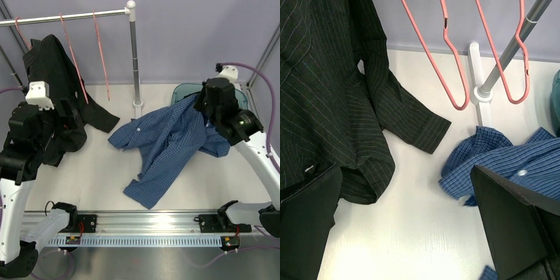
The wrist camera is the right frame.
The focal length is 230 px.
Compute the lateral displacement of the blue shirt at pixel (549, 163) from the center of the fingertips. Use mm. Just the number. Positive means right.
285

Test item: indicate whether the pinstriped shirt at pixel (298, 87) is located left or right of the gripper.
left

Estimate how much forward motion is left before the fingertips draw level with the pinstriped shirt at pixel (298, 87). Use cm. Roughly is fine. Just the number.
14

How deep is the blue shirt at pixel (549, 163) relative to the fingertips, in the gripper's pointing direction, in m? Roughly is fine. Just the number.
0.18

